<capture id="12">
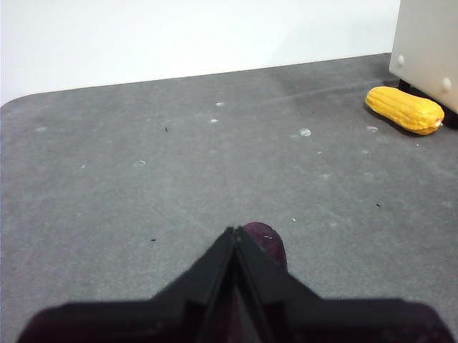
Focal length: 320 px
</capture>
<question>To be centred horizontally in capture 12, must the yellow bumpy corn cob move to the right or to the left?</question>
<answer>Left</answer>
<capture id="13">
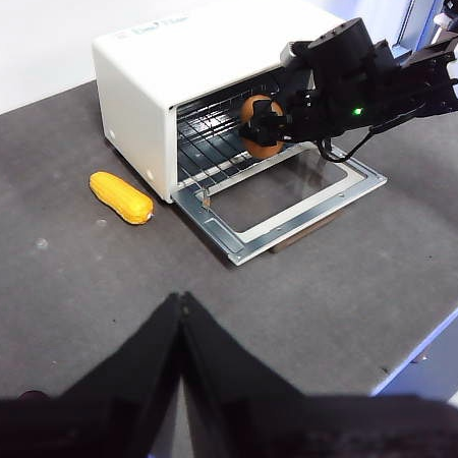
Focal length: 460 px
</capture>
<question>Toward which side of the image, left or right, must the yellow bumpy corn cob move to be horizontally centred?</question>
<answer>Right</answer>
